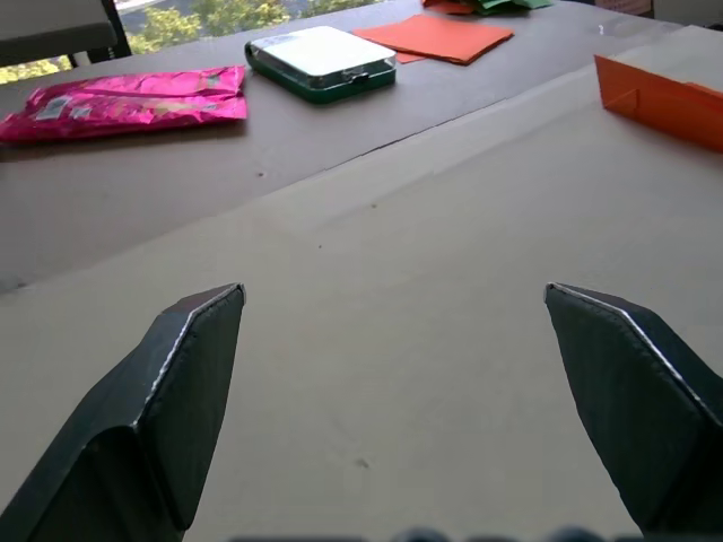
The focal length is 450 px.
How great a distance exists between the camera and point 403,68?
1.492 ft

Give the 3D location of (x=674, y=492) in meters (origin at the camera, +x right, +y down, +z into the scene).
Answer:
(0.045, 0.032, 0.063)

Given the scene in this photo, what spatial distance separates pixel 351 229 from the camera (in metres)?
0.263

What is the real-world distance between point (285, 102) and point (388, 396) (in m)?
0.318

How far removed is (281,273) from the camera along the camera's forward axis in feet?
0.775

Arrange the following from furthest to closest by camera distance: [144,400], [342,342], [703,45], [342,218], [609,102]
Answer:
[703,45] → [609,102] → [342,218] → [342,342] → [144,400]

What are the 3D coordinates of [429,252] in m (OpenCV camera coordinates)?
(0.037, -0.009, 0.246)

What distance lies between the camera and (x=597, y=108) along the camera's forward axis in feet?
1.214

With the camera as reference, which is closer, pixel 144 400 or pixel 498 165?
pixel 144 400

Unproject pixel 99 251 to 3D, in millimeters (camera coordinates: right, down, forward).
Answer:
(-151, -10, 256)

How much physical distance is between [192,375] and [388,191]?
0.233 metres

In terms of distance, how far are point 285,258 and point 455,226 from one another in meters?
0.100

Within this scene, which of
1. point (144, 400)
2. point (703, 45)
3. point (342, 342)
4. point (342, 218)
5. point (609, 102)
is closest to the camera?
point (144, 400)

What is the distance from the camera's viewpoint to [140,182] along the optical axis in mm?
313

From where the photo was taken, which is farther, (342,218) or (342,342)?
(342,218)

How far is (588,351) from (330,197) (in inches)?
8.65

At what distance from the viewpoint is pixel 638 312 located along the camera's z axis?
0.249 ft

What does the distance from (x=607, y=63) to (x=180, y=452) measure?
1.385ft

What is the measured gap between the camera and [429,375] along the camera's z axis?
0.186m

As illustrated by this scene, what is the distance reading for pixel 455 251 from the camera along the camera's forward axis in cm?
24.5

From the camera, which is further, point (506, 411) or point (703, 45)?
point (703, 45)

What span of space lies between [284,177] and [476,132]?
15.2cm

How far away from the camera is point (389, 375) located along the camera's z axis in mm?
187
